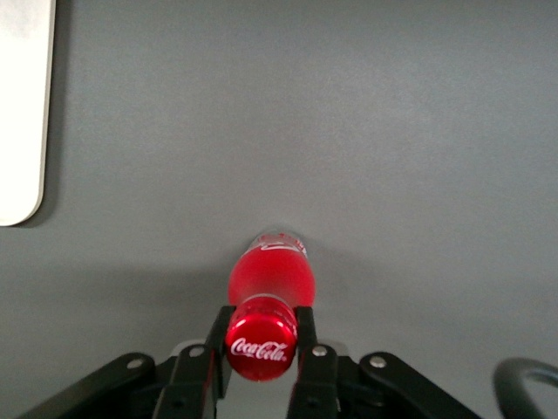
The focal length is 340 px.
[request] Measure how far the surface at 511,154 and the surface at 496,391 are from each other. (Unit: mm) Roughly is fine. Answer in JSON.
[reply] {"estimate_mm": 222}
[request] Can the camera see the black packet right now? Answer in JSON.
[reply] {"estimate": false}
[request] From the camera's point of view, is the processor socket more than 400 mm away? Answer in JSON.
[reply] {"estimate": null}
